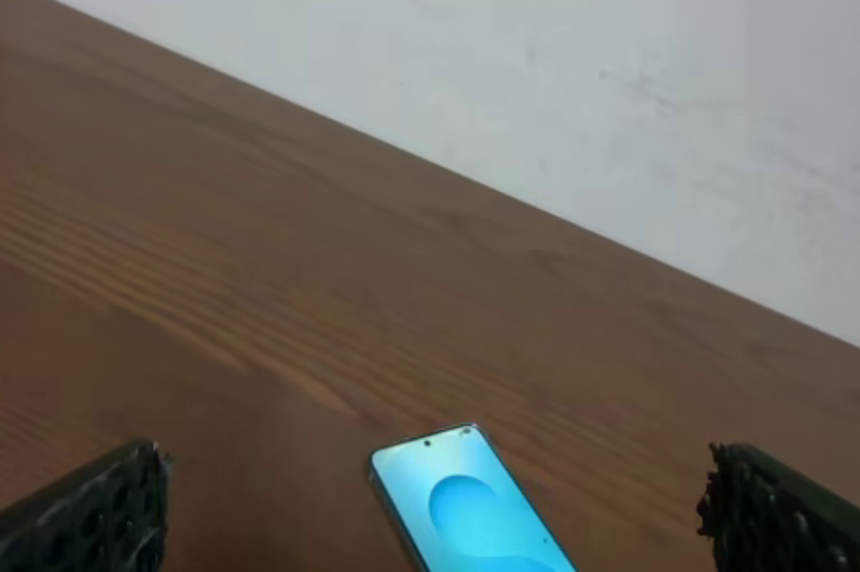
What's the vertical misalignment between the gripper heading and the cyan phone at 488,551, seen in the wrist cam?
16.4 cm down relative to the gripper axis.
How far is the cyan phone at 488,551 beyond where the jaws currently end, along the gripper axis?
11.7 cm.
How far to the left or right of where the gripper is pointing is the cyan phone at 488,551?
2.4 cm right or so.
